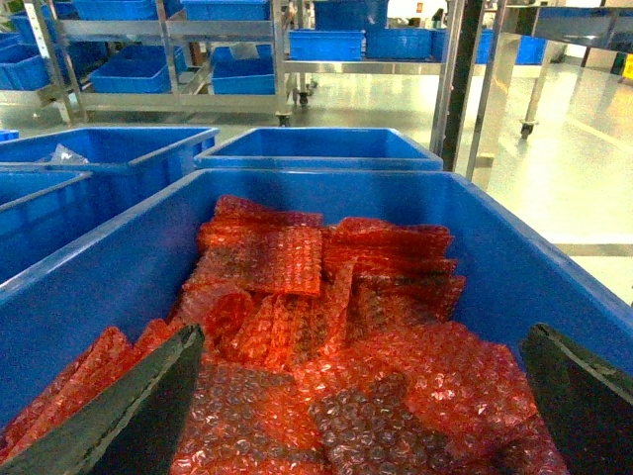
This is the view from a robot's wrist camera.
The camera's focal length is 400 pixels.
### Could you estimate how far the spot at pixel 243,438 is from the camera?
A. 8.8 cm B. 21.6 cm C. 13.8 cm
B. 21.6 cm

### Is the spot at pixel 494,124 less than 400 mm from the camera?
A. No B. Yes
A. No

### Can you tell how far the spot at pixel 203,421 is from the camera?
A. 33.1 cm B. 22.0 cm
B. 22.0 cm

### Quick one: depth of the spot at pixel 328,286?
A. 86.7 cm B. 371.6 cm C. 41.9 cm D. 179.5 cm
C. 41.9 cm

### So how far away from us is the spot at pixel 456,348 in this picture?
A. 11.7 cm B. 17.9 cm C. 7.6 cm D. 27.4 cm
D. 27.4 cm

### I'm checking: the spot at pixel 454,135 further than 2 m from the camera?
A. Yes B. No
B. No

